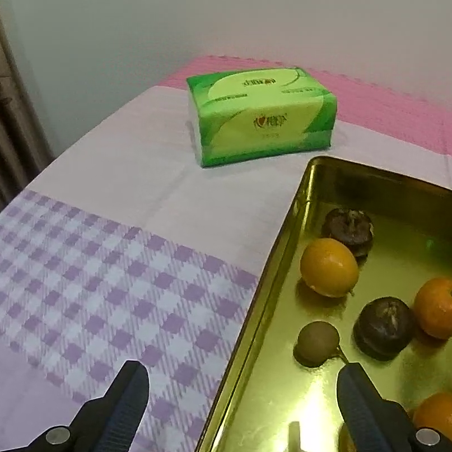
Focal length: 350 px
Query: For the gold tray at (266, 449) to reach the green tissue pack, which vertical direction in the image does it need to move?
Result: up
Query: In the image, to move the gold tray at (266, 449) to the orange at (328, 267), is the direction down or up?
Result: up
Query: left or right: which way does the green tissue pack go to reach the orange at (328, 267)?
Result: right
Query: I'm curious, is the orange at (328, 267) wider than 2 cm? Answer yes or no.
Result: yes
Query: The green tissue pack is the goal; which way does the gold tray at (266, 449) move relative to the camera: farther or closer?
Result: farther
